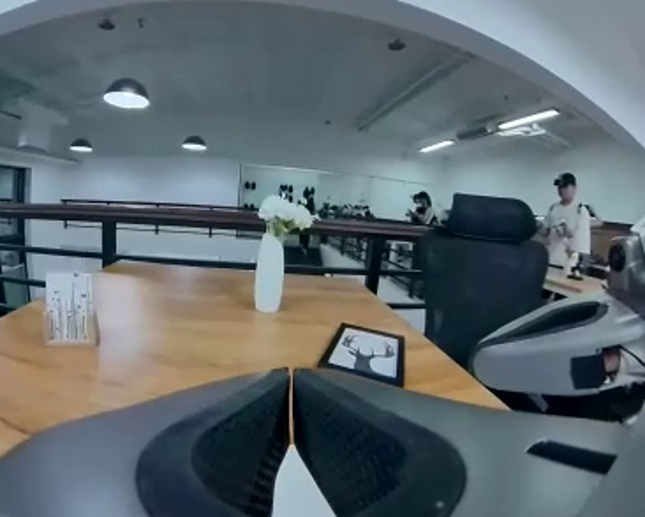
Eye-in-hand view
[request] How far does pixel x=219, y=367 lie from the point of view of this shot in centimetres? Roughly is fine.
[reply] 42
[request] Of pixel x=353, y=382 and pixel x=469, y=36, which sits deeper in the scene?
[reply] pixel x=469, y=36
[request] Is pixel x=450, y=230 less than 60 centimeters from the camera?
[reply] No
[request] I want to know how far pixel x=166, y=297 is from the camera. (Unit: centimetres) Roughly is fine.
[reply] 67
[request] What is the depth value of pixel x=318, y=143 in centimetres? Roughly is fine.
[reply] 502
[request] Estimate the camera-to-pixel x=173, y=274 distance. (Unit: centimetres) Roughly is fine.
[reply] 88
